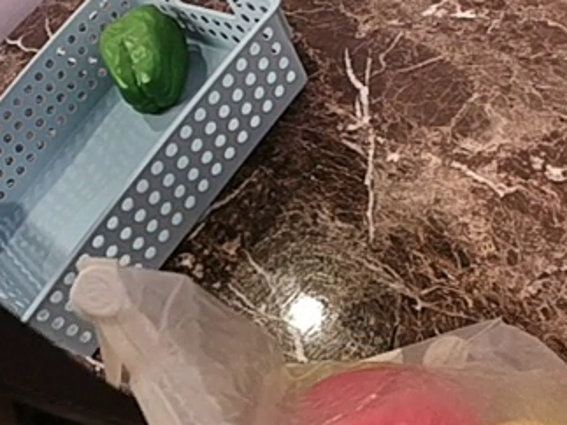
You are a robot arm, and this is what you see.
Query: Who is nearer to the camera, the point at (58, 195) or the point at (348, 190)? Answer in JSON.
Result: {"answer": "point at (348, 190)"}
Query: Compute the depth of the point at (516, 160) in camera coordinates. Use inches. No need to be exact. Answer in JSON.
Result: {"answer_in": 14}
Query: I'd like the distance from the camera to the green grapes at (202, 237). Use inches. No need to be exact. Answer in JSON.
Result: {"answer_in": null}
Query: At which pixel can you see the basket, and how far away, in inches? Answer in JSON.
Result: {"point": [30, 195], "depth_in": 20}
